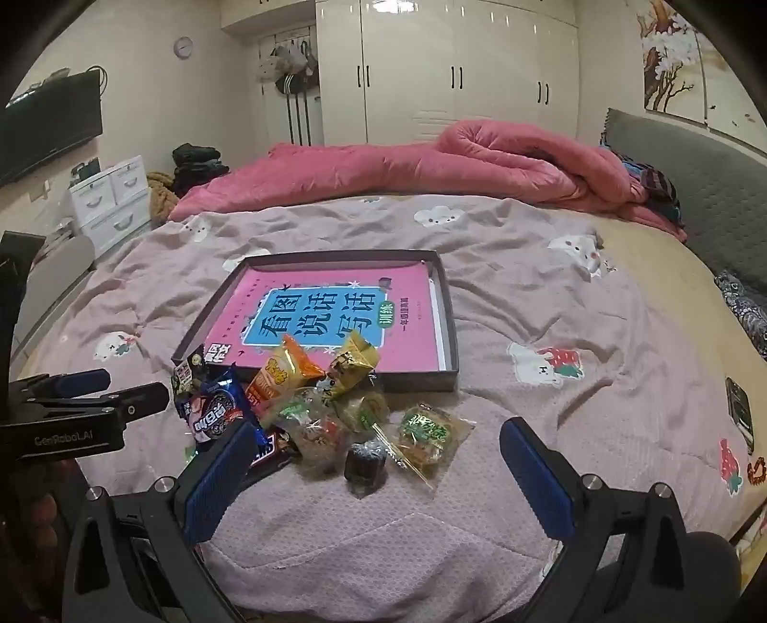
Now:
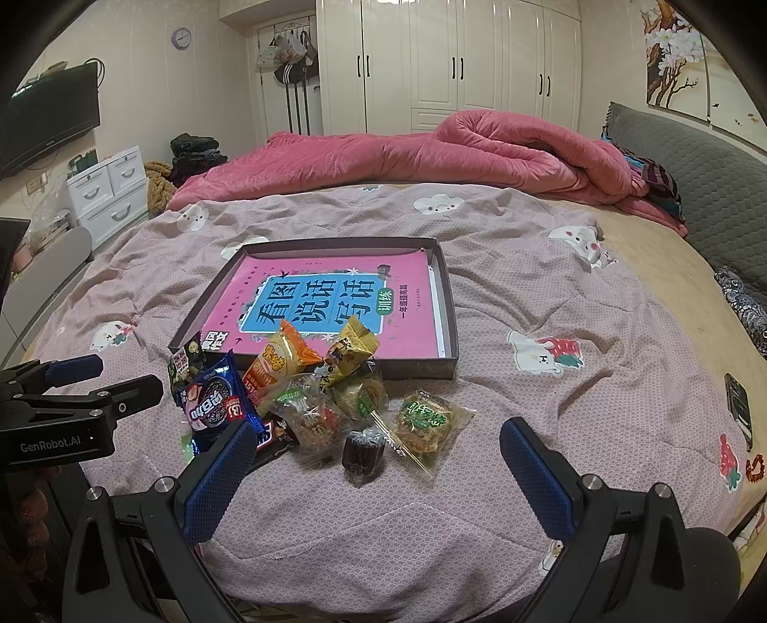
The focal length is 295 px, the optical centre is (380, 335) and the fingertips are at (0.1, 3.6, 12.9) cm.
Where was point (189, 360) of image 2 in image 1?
[192, 372]
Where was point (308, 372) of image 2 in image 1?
[311, 385]
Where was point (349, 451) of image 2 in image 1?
[351, 462]
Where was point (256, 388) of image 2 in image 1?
[259, 401]
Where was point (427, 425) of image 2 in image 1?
[427, 437]
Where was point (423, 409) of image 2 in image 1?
[424, 421]
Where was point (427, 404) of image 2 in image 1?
[428, 416]
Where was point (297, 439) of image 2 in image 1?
[300, 451]
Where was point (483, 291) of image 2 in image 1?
[484, 303]
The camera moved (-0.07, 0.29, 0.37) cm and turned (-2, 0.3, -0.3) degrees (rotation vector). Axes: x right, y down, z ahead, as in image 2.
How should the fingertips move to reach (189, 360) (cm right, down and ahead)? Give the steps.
In image 1: (192, 372)
Lens distortion: too large to triangulate
Depth: about 23.6 cm
Right of the camera: about -18.1 cm
Down from the camera: about 2.4 cm
From the fingertips = (right, down, depth) - fingertips = (-18.1, 2.4, 23.6) - (0.1, 3.6, 12.9) = (-18.2, -1.2, 10.7) cm
Is that point where the fingertips would close? no
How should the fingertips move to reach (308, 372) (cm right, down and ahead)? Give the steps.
In image 1: (311, 385)
Lens distortion: small
Without the rotation = (311, 385) rotated by (2, -0.3, 0.3) degrees = (310, 374)
Parallax in x = 310 - 308 = 2 px, too small to triangulate
Depth: about 21.9 cm
Right of the camera = (x - centre x) * depth / focal length = (308 - 380) * 21.9 / 295 = -5.3 cm
Down from the camera = (y - centre y) * depth / focal length = (372 - 335) * 21.9 / 295 = 2.7 cm
From the fingertips = (right, down, depth) - fingertips = (-5.3, 2.7, 21.9) - (0.1, 3.6, 12.9) = (-5.4, -0.9, 9.0) cm
Is that point where the fingertips would close? no
